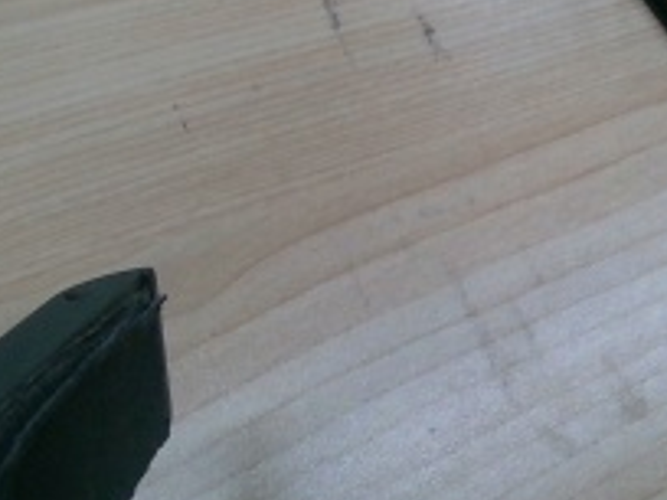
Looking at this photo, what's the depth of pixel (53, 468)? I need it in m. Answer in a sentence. The distance from the camera to pixel (53, 468) is 0.070 m.
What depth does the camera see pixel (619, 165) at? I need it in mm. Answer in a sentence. Relative to the camera, pixel (619, 165) sits at a depth of 156 mm.
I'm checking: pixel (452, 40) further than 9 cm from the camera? Yes.
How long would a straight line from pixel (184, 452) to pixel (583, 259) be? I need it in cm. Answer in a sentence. The 3D distance between pixel (184, 452) and pixel (583, 259) comes to 8.9 cm.
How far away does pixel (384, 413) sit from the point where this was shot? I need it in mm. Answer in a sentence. The distance between the lens and pixel (384, 413) is 136 mm.
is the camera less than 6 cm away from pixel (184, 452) No.
